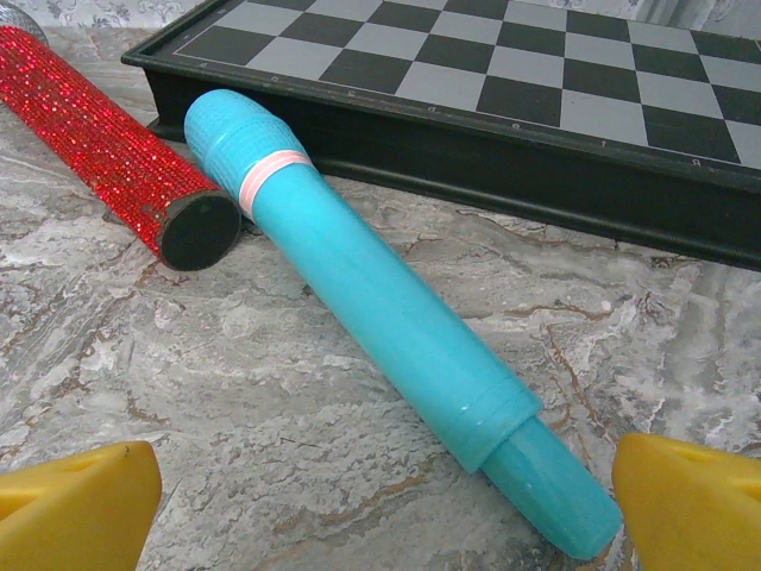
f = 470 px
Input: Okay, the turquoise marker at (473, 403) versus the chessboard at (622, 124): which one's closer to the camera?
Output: turquoise marker
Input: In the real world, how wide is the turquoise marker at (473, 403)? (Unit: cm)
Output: 3.1
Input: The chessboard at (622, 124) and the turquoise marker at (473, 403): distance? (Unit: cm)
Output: 16.3
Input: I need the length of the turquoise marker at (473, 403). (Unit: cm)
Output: 23.1
